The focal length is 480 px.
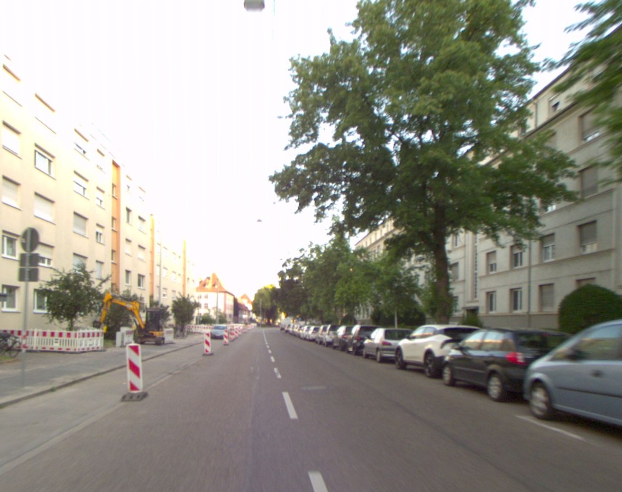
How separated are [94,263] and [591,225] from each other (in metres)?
31.1

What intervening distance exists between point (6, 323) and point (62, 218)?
888 centimetres

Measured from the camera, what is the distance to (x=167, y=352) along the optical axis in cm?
2469

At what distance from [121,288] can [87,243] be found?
743 cm

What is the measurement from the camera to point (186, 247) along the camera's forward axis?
77211mm

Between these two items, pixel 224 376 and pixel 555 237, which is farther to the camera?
pixel 555 237

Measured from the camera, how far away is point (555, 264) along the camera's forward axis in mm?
31450

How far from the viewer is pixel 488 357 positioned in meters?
10.5

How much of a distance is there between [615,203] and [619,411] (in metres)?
24.1

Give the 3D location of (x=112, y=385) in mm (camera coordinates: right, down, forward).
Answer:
(-5518, 3782, 12204)

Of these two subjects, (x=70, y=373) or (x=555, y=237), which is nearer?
(x=70, y=373)

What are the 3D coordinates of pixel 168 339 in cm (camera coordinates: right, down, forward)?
(-1024, 652, 3236)

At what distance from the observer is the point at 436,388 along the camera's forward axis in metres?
12.5

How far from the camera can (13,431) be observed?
673 cm

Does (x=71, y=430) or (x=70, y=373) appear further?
(x=70, y=373)

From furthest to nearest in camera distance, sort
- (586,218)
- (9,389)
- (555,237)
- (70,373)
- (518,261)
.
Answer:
(518,261) → (555,237) → (586,218) → (70,373) → (9,389)

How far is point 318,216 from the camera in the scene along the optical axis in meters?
23.6

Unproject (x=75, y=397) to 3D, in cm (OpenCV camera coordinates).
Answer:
(-555, 347, 1015)

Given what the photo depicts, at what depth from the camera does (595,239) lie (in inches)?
1125

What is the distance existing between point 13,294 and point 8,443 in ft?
69.5

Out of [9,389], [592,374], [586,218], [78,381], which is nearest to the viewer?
[592,374]

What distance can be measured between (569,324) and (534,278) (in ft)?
48.9

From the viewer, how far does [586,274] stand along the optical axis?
28.6 metres
